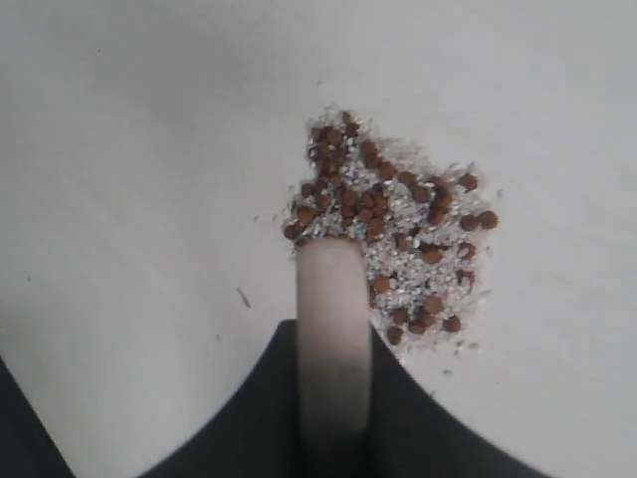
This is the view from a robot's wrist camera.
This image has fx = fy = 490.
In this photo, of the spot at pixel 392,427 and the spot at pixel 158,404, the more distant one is the spot at pixel 158,404.
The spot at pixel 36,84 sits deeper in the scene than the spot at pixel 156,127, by 3.5 in.
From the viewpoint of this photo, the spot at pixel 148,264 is 13.2 in away.
